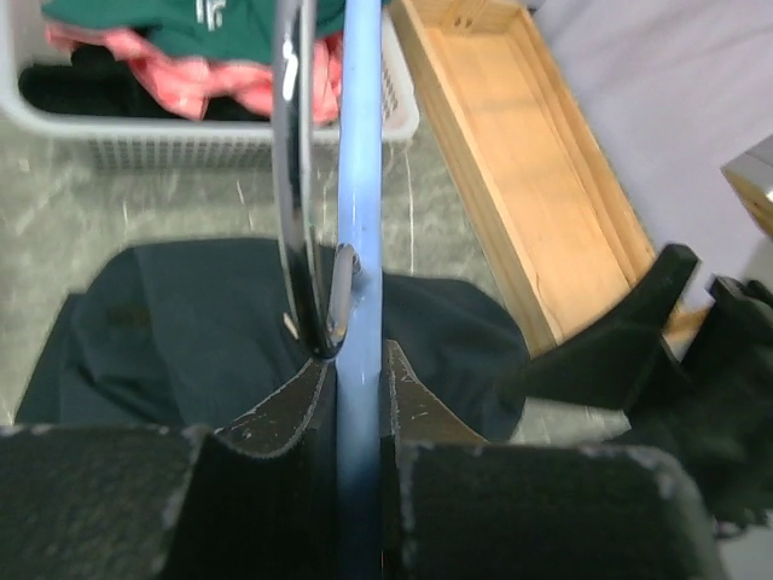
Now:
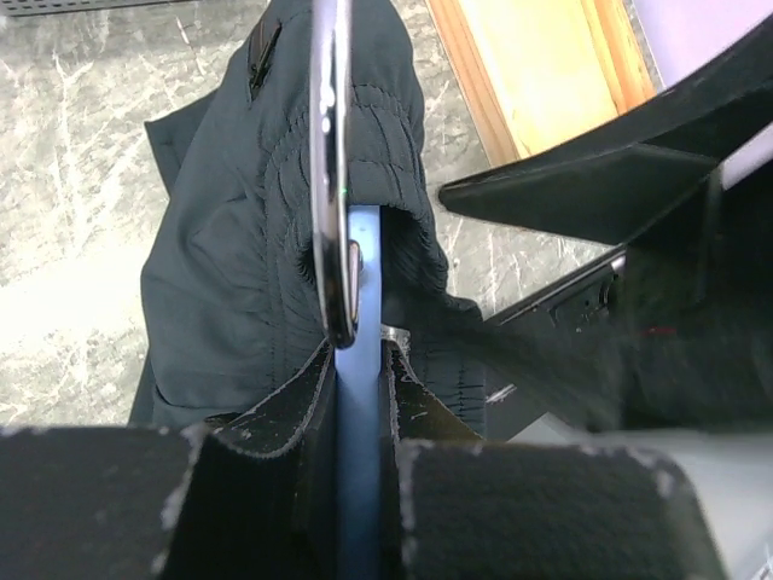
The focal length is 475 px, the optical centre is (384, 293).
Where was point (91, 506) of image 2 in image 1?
on the gripper
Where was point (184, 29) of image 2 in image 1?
[242, 191]
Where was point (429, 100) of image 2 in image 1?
[456, 265]
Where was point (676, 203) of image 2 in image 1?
moved
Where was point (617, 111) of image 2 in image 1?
[630, 285]
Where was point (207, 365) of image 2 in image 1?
hidden
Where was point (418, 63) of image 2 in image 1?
[446, 233]
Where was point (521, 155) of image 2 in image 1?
[546, 318]
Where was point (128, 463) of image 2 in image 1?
on the gripper
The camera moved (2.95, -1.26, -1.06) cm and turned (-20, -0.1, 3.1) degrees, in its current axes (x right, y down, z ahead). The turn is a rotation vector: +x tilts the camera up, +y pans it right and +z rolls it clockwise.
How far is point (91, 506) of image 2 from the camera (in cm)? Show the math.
In image 1: it moves with the camera, so can't triangulate
Depth by eye: about 3.1 cm
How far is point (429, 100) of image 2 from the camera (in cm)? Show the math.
In image 1: (456, 265)
Lens distortion: small
Without the rotation = (456, 265) rotated by (20, 0.1, -3.1) degrees = (457, 83)
Shift in x = 457 - 429 = 28 px
Pixels from centre = 457 - 384 = 73 px
Depth = (focal length * move right - pixels from centre * move ahead) / shift = (475 * 2.95 - 73 * (-1.06)) / 28 = (1401.25 - (-77.38)) / 28 = 1478.63 / 28 = 52.8 cm
